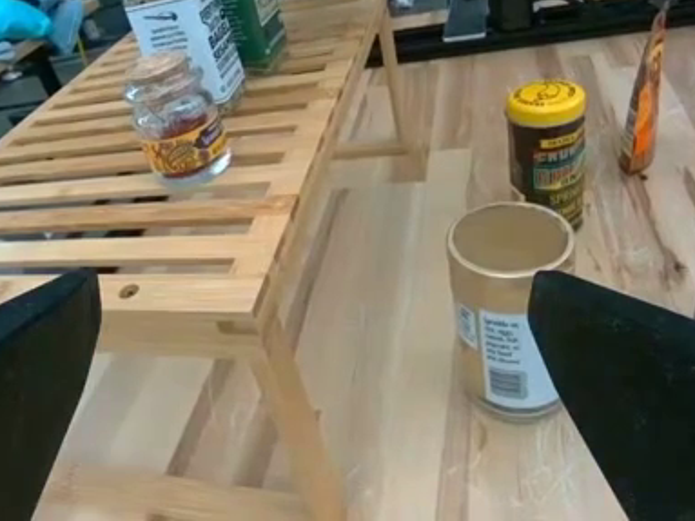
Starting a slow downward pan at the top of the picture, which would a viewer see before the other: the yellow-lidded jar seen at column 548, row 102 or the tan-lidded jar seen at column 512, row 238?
the yellow-lidded jar

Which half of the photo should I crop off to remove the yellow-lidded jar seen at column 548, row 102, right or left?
right

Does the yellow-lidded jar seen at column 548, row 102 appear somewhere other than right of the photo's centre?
no

